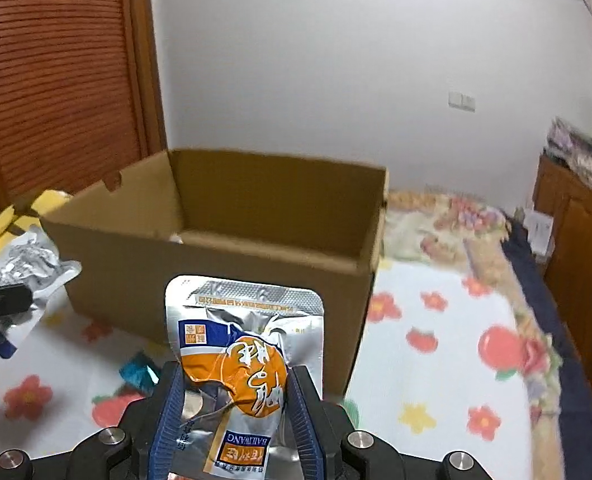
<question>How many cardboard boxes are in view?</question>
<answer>Just one</answer>
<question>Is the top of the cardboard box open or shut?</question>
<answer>Open</answer>
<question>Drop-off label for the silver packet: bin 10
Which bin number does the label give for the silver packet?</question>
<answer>The label says the silver packet goes in bin 10.</answer>
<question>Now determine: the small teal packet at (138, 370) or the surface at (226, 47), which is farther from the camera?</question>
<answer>The surface at (226, 47).</answer>
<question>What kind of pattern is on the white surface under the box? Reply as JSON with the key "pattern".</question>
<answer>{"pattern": "colourful flowers and fruit"}</answer>
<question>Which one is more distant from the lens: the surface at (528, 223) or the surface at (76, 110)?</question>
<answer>The surface at (528, 223).</answer>
